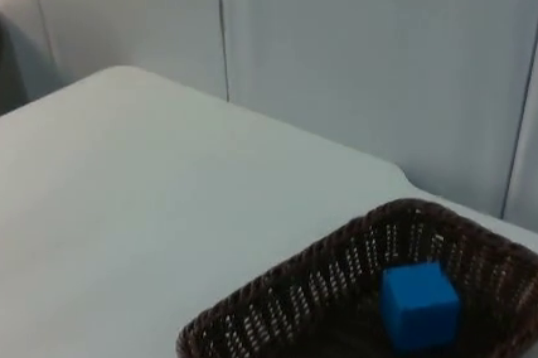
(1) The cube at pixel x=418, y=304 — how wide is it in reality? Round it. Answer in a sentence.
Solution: That'd be about 0.07 meters.
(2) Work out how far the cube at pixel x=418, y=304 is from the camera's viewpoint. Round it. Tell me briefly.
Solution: Close to 0.61 meters.
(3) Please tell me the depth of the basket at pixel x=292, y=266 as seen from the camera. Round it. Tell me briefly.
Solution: About 0.64 meters.
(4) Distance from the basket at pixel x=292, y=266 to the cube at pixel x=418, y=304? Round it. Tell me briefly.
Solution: Looks like 0.11 meters.
